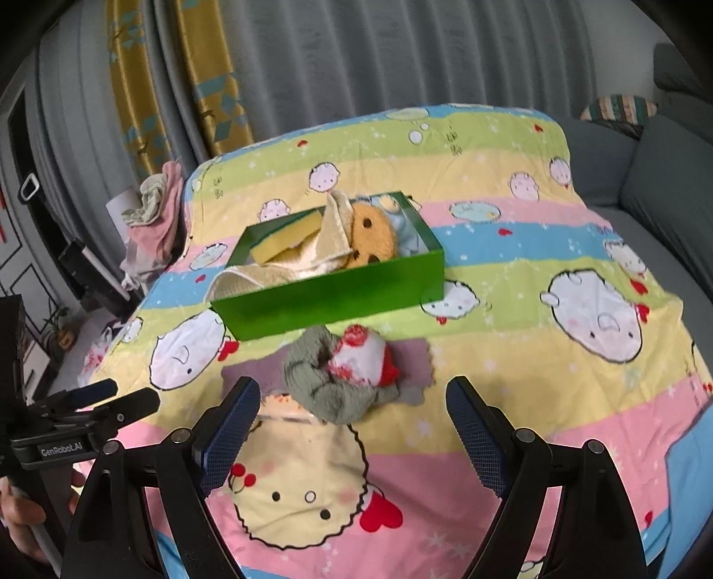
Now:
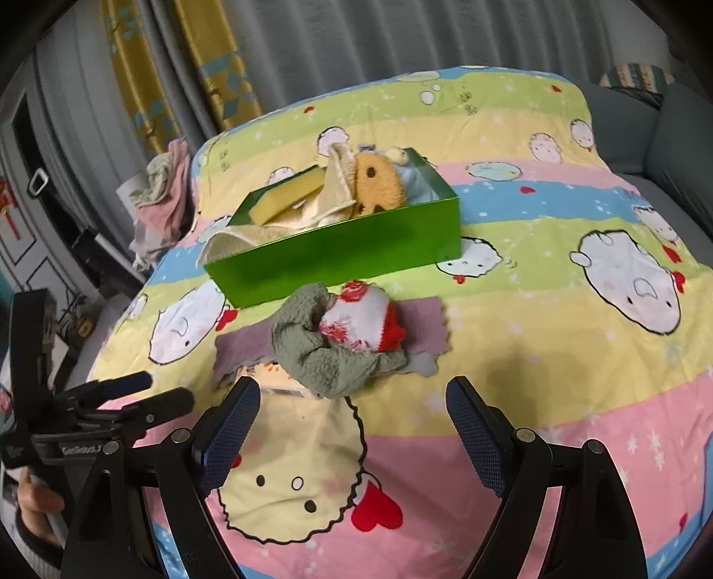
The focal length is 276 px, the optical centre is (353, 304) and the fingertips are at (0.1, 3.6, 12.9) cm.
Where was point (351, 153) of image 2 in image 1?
[349, 203]
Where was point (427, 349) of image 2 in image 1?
[415, 383]
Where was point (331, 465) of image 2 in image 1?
[339, 480]
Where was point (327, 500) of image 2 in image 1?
[340, 508]
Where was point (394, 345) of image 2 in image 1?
[390, 381]
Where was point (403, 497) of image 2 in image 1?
[402, 502]
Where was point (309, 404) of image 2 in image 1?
[316, 429]
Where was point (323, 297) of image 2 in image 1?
[326, 338]
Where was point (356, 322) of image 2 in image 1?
[360, 364]
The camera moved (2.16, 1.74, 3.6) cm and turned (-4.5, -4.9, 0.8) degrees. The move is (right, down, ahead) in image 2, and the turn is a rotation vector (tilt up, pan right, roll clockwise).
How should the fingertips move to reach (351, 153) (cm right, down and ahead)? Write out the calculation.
Same point in image 1: (349, 203)
Lens distortion: too large to triangulate
Depth ≈ 25.9 cm
Right of the camera ≈ -0.3 cm
Down from the camera ≈ -16.0 cm
From the fingertips = (right, down, depth) - fingertips = (-0.3, -16.0, 25.9) - (0.1, 3.6, 12.9) = (-0.4, -19.6, 13.0) cm
Between the fingers? no
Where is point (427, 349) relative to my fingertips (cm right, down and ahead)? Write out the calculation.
Same point in image 1: (415, 383)
Lens distortion: too large to triangulate
Depth ≈ 19.6 cm
Right of the camera ≈ 5.4 cm
Down from the camera ≈ 3.3 cm
From the fingertips = (right, down, depth) - fingertips = (5.4, 3.3, 19.6) - (0.1, 3.6, 12.9) = (5.3, -0.3, 6.7) cm
Between the fingers? no
